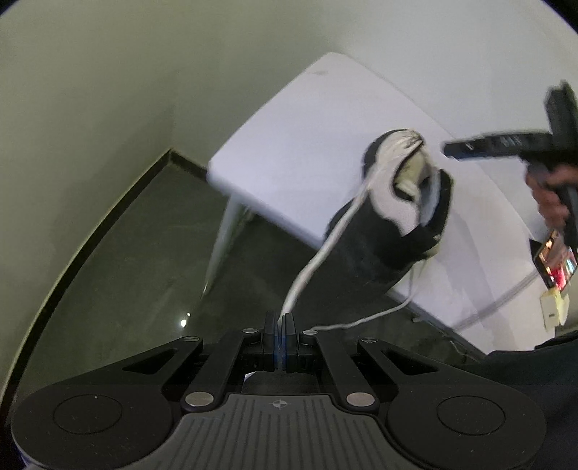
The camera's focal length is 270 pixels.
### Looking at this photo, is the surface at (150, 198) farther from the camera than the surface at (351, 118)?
Yes

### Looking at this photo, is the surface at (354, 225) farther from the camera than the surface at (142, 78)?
No

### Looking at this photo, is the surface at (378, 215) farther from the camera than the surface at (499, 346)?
No

